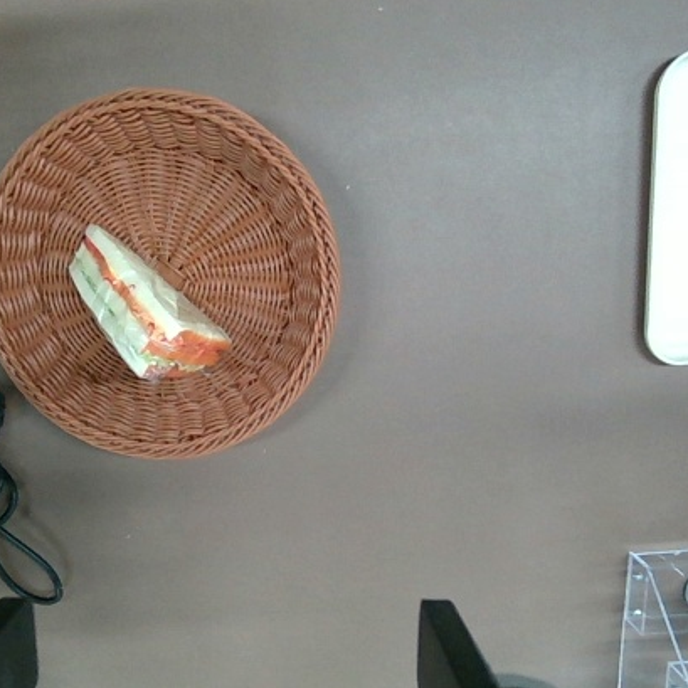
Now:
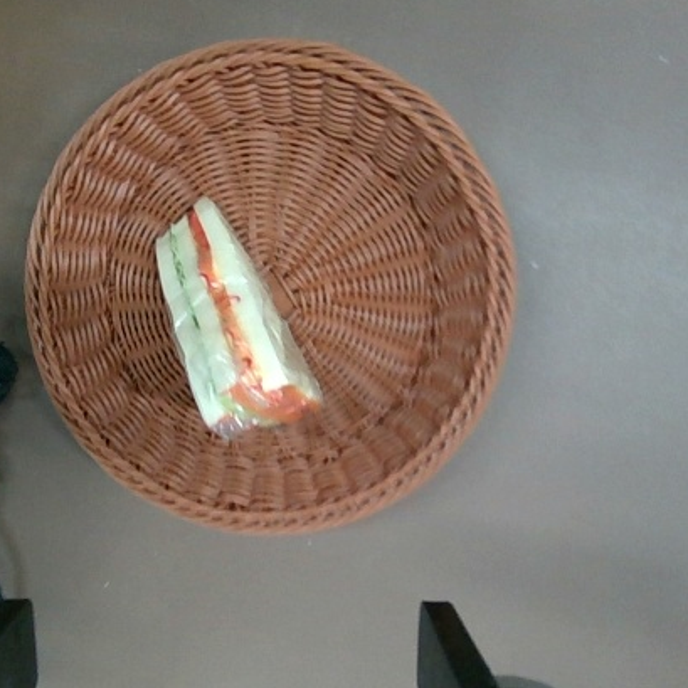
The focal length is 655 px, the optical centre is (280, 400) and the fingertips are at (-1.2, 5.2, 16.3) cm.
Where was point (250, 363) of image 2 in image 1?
[154, 325]
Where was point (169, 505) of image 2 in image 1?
[146, 453]
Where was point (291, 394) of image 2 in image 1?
[191, 337]
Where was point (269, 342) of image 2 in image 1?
[162, 306]
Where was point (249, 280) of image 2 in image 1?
[138, 270]
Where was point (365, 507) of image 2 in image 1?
[283, 403]
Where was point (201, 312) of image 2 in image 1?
[112, 304]
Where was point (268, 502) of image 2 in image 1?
[216, 425]
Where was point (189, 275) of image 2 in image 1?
[97, 282]
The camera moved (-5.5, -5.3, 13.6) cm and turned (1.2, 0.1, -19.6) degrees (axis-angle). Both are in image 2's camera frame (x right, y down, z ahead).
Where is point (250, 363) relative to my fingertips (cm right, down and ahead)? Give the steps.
Same point in image 1: (154, 325)
Lens distortion: small
Corrected for the turn = (154, 325) rotated by (-1.2, -0.1, 19.6) degrees = (183, 301)
Shift in x = 183 − 250 = -67 px
Pixels from centre = 183 − 280 = -97 px
Depth = (focal length × move right − pixels from centre × move ahead) ÷ shift = (655 × (-5.5) − (-97) × 13.6) ÷ (-67) = (-3602.5 − (-1319.2)) ÷ (-67) = -2283.3 ÷ (-67) = 34.1 cm
Right of the camera = (x − centre x) × depth ÷ focal length = (250 − 280) × 34.1 ÷ 655 = -1.6 cm
Down from the camera = (y − centre y) × depth ÷ focal length = (363 − 400) × 34.1 ÷ 655 = -1.9 cm
From the fingertips = (right, down, depth) − fingertips = (-1.6, -1.9, 34.1) − (-1.2, 5.2, 16.3) = (-0.4, -7.1, 17.8) cm
Between the fingers? no
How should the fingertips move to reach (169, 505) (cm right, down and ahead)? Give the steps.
Same point in image 1: (146, 453)
Lens distortion: small
Corrected for the turn = (146, 453) rotated by (-1.2, -0.1, 19.6) degrees = (132, 418)
Shift in y = 418 − 505 = -87 px
Pixels from centre = 418 − 400 = 18 px
Depth = (focal length × move down − pixels from centre × move ahead) ÷ shift = (655 × (-5.3) − 18 × 13.6) ÷ (-87) = (-3471.5 − 244.8) ÷ (-87) = -3716.3 ÷ (-87) = 42.7 cm
Right of the camera = (x − centre x) × depth ÷ focal length = (169 − 280) × 42.7 ÷ 655 = -7.2 cm
Down from the camera = (y − centre y) × depth ÷ focal length = (505 − 400) × 42.7 ÷ 655 = 6.8 cm
From the fingertips = (right, down, depth) − fingertips = (-7.2, 6.8, 42.7) − (-1.2, 5.2, 16.3) = (-6.0, 1.6, 26.4) cm
Between the fingers? no
